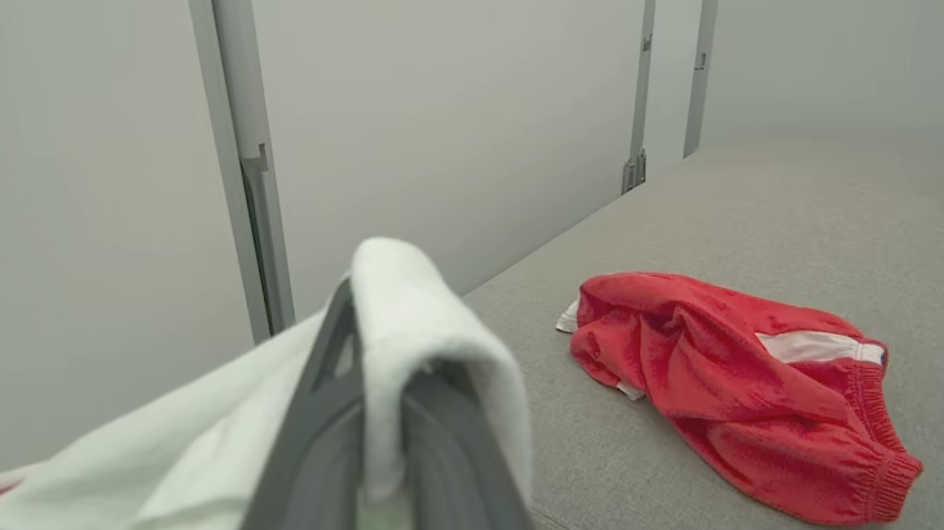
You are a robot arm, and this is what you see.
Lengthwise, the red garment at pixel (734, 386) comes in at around 256 millimetres.
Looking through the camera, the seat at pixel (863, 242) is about 703 millimetres away.
